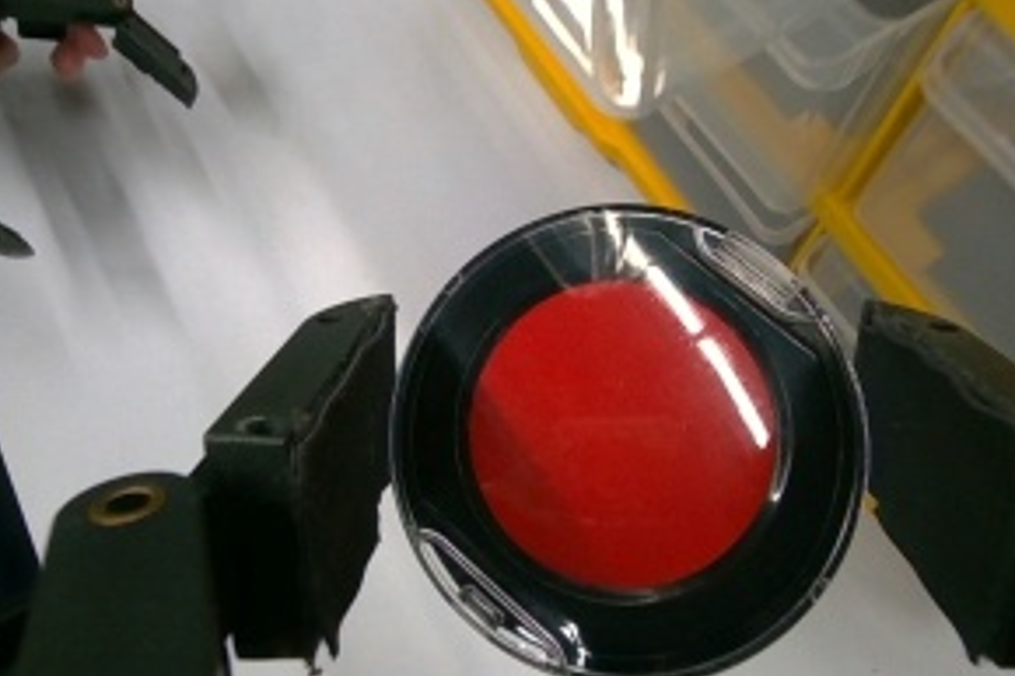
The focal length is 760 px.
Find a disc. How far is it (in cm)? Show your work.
Pixel: (624, 439)
Opposite edges: (393, 444), (862, 444)
Size in pixels = 862 - 393 = 469 px
True size ~ 5.0 cm
Depth = focal length * true size / size in pixels = 760 * 5.0 / 469 = 8.1 cm
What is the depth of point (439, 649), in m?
0.291
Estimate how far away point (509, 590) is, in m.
0.077
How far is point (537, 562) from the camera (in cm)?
7.8
